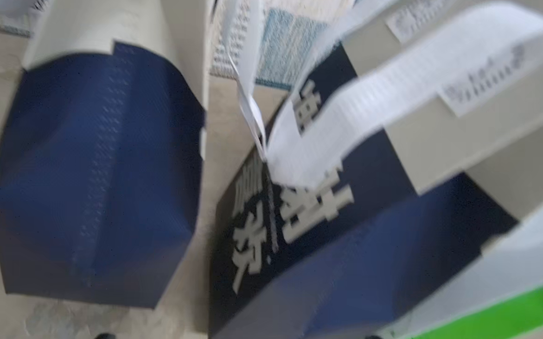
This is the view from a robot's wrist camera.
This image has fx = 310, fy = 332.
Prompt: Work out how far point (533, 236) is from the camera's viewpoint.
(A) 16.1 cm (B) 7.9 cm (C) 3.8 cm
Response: (A)

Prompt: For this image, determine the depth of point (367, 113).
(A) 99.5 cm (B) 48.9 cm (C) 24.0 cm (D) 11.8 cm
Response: (D)

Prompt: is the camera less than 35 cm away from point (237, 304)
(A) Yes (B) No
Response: (A)

